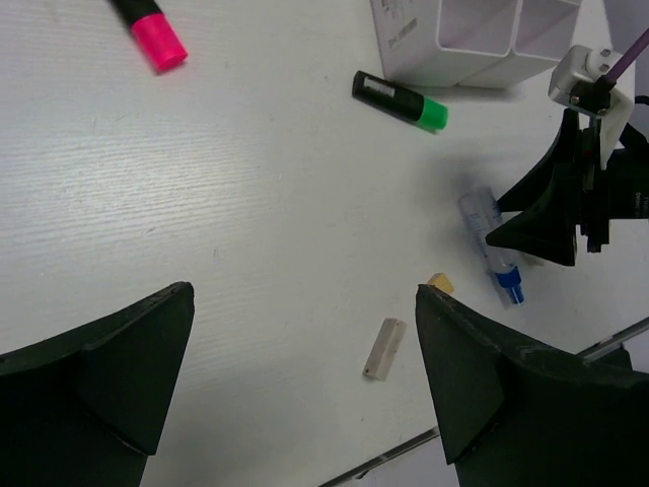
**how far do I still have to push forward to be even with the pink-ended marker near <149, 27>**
214 millimetres in the pointing direction.

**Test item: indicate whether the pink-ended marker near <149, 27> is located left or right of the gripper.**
It's left for the pink-ended marker near <149, 27>.

